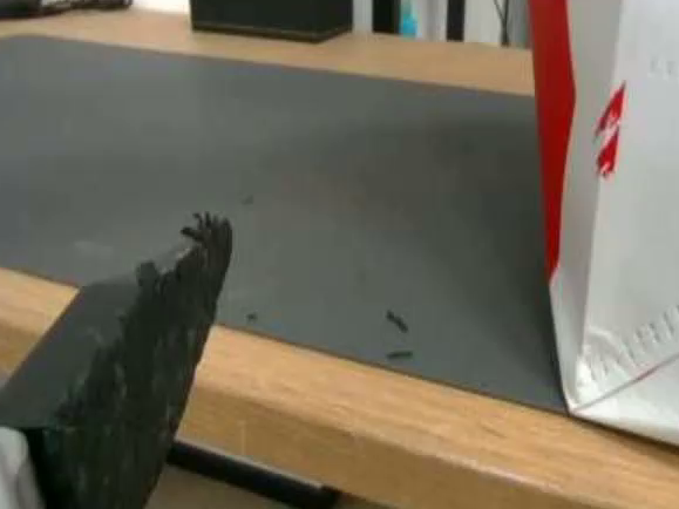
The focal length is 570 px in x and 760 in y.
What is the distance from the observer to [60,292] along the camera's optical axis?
0.310 metres

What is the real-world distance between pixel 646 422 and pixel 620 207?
6.1 centimetres

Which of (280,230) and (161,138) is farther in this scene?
(161,138)

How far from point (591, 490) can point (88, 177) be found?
1.228 feet

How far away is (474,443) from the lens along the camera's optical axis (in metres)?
0.209

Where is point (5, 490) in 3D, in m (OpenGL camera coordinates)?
(-0.042, -0.023, -0.079)

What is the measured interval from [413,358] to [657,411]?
0.329ft

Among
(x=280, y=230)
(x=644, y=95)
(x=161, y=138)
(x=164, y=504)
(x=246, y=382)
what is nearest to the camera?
(x=644, y=95)

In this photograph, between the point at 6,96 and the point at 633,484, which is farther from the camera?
the point at 6,96

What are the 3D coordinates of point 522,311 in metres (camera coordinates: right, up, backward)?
(0.091, -0.021, -0.270)

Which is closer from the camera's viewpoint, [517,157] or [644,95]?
[644,95]

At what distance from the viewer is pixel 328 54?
2.415ft

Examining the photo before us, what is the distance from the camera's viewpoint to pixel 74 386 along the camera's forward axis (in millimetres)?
88

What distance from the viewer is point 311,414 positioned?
0.754 feet

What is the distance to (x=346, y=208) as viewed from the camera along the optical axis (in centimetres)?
37.2

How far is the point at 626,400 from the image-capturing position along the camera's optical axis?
0.203 m

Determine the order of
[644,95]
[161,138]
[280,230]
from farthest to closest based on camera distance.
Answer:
[161,138] → [280,230] → [644,95]

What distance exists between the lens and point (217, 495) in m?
1.408

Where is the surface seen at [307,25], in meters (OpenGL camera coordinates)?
(-0.040, 0.234, -0.776)

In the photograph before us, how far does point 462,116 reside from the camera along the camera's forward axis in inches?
20.56

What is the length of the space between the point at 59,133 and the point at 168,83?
140 mm

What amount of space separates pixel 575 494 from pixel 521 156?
0.927ft

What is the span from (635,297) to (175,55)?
64.8 centimetres
